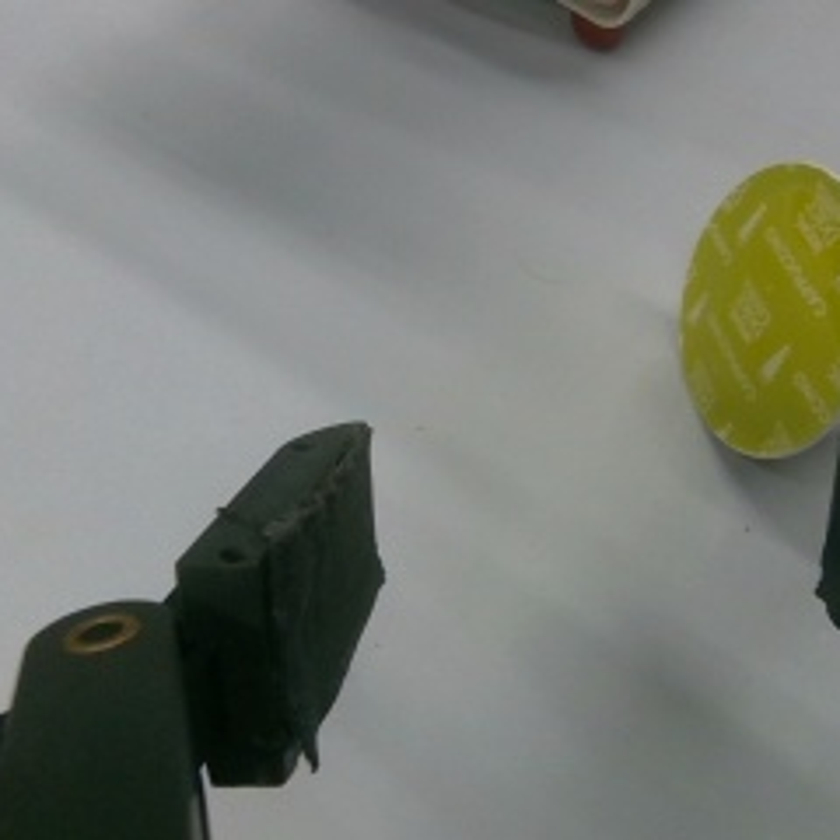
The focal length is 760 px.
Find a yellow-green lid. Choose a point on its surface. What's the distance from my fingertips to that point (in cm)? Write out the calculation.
Where the fingertips would meet: at (590, 463), depth ≈ 11.2 cm
Yellow-green lid: at (782, 281), depth ≈ 13.7 cm
Forward = object depth - fingertip depth = 13.7 - 11.2 = 2.5 cm
Right of the fingertips ≈ 3.6 cm
Down from the fingertips ≈ -3.1 cm
Distance = sqrt(forward^2 + right^2 + down^2) = sqrt(2.5^2 + 3.6^2 + (-3.1)^2) = 5.4 cm
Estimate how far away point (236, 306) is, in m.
0.172
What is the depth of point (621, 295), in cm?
17.9
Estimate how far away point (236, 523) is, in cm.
7.2
